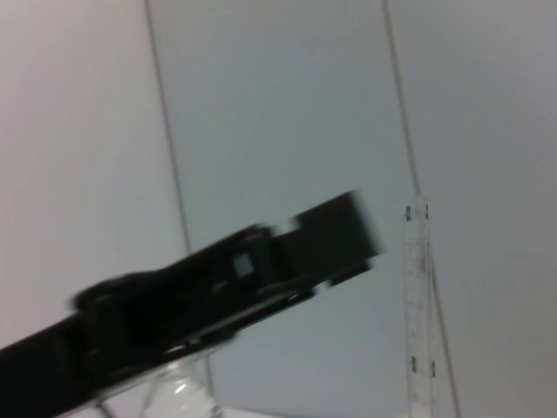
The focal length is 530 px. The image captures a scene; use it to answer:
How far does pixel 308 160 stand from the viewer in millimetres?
630

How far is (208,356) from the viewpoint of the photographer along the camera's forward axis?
79.8 centimetres

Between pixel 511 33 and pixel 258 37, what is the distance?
32.6 cm

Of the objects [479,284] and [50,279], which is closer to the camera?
[479,284]

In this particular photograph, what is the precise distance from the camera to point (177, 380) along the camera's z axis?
0.319 meters

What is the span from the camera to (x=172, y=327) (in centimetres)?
17.7

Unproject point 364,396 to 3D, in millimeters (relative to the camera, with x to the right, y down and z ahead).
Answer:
(89, 208, 592)

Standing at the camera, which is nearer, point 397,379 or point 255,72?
point 397,379

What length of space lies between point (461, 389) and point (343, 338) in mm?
145

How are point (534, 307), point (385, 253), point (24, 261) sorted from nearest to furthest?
point (534, 307) → point (385, 253) → point (24, 261)

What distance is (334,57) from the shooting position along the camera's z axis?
593mm

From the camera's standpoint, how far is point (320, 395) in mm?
640

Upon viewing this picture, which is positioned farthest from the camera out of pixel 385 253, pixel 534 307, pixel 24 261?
pixel 24 261

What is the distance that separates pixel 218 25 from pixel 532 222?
48.9 centimetres

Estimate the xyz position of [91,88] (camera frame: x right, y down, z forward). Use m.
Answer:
(-0.275, -0.175, 0.759)

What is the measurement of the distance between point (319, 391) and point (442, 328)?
0.636 feet

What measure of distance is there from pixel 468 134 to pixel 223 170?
36.5cm

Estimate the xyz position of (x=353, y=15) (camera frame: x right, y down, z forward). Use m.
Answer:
(0.075, -0.210, 0.571)

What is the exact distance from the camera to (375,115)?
1.833ft

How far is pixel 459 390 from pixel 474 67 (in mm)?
303

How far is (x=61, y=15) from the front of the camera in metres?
0.743

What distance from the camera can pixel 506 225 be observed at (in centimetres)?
46.9
